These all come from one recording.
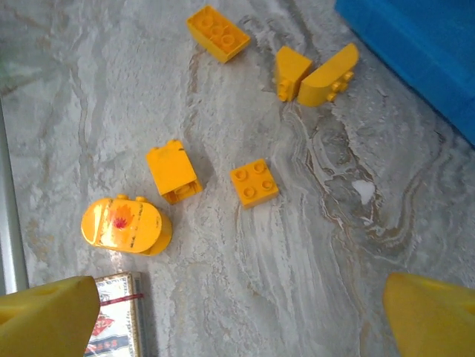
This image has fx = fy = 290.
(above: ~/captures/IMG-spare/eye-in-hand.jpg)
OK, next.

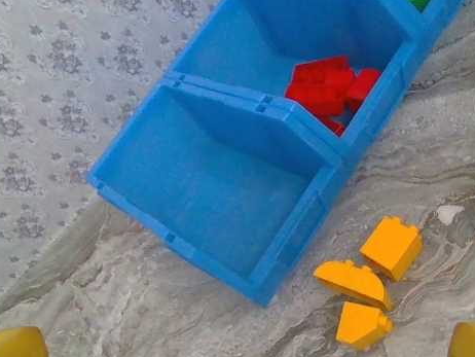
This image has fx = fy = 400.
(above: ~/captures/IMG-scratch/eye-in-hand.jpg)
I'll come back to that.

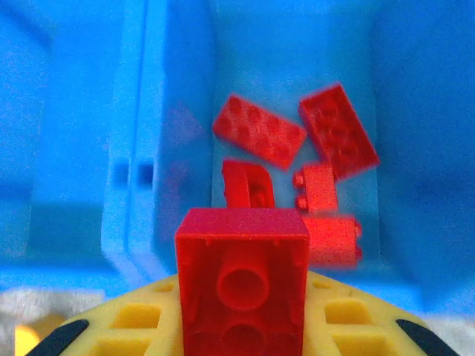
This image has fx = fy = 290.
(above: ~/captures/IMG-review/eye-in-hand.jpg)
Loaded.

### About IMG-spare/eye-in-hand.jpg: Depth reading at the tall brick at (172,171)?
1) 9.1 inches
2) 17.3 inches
1

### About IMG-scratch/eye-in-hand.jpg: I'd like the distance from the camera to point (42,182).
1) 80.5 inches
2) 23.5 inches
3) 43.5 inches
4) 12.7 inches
2

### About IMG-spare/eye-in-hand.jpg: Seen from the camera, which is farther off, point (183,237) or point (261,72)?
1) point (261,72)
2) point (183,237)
1

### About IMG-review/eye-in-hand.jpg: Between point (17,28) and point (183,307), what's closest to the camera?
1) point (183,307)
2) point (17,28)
1

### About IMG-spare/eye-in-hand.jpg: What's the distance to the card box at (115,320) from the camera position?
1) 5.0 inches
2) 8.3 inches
2

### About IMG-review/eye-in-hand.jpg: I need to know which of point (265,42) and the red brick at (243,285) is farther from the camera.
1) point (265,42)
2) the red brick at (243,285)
1

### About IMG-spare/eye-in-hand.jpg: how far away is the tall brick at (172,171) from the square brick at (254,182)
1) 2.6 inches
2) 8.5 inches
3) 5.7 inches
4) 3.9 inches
1

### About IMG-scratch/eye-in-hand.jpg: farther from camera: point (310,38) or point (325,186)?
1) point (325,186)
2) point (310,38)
2

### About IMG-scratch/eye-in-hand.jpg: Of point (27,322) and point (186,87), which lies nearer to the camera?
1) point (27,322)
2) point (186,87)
2

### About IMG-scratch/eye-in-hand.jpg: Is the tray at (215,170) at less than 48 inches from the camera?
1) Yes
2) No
1

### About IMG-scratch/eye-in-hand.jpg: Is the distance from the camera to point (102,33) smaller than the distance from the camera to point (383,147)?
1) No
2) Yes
1

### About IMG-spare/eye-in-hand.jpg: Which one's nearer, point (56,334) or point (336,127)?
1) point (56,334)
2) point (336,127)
1

